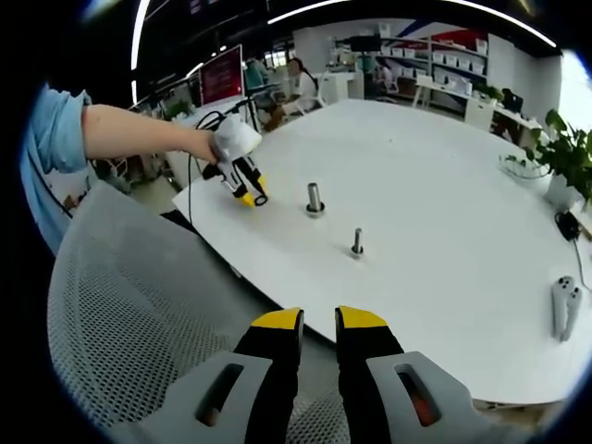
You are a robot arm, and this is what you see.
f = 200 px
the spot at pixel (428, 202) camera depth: 14.3 in
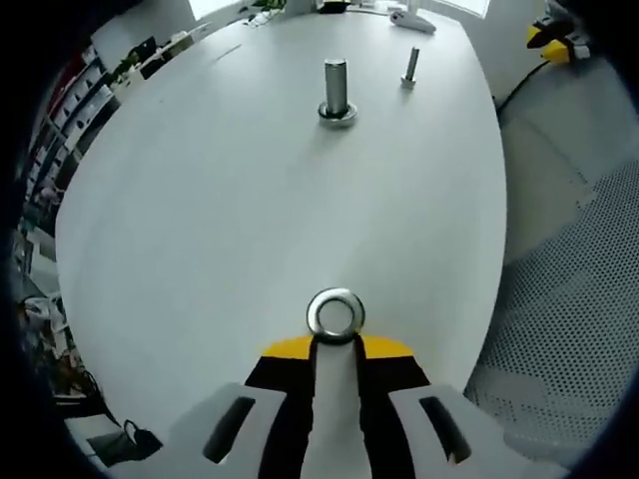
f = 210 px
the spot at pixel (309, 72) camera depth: 8.9 in
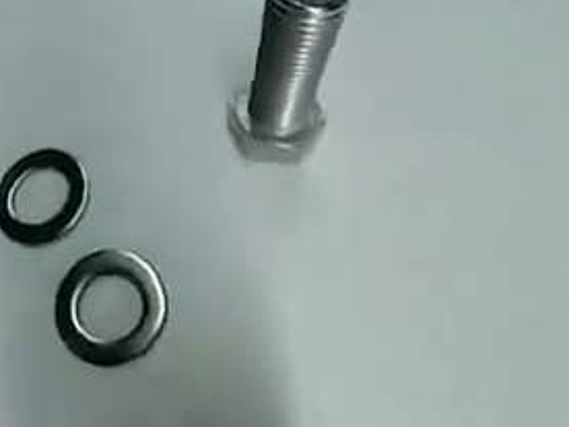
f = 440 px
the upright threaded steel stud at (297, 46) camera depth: 4.3 in
